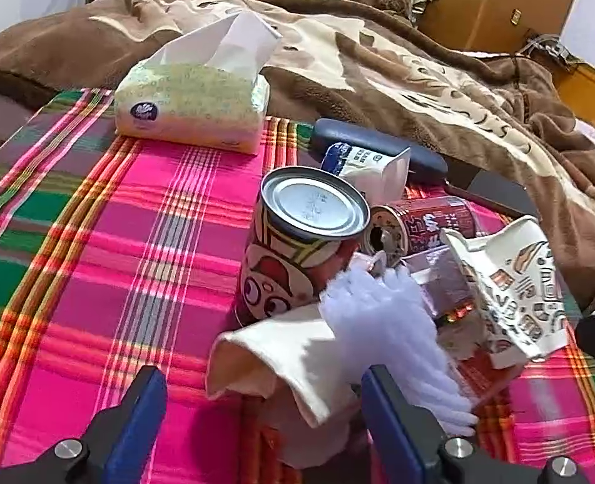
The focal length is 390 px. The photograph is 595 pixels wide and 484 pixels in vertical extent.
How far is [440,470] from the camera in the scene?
0.222 feet

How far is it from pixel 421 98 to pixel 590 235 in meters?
0.513

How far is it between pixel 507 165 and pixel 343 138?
46.4 cm

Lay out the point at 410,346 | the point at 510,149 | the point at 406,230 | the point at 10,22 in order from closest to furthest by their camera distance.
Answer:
1. the point at 410,346
2. the point at 406,230
3. the point at 510,149
4. the point at 10,22

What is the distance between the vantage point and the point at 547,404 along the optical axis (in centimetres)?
22.0

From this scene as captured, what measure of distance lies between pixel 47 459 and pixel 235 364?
0.092 meters

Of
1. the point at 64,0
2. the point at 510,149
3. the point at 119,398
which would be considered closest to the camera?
the point at 119,398

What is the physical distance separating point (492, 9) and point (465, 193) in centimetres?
185.6

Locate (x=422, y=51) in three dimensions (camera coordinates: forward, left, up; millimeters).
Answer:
(1373, -516, 778)

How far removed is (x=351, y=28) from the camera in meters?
1.276

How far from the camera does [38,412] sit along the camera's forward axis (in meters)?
0.138

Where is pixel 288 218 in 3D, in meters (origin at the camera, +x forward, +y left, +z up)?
(0.158, 0.004, 0.010)

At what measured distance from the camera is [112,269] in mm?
213

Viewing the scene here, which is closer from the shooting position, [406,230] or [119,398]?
[119,398]

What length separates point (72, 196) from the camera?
24.9 centimetres

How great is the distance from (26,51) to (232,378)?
0.587 m

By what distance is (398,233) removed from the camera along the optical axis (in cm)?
24.8

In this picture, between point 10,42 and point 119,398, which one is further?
point 10,42

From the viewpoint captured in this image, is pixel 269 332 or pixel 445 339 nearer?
pixel 269 332

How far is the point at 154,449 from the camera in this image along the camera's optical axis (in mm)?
146

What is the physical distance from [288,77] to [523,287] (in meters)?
0.490

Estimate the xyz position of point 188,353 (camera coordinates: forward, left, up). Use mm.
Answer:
(189, 57, -58)

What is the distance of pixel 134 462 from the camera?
77mm
